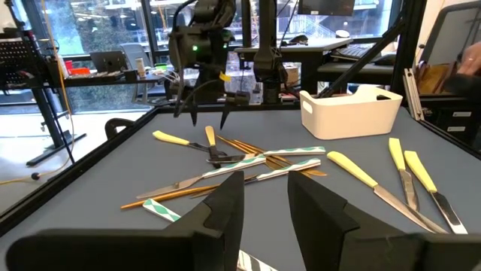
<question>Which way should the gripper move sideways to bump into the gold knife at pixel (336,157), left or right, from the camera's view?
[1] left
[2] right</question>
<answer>[2]</answer>
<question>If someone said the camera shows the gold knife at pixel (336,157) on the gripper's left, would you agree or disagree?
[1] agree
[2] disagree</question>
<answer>[2]</answer>
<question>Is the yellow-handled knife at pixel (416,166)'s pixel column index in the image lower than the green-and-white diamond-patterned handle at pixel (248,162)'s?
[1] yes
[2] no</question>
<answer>[2]</answer>
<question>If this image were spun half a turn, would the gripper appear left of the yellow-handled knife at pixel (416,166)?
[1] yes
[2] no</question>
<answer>[2]</answer>
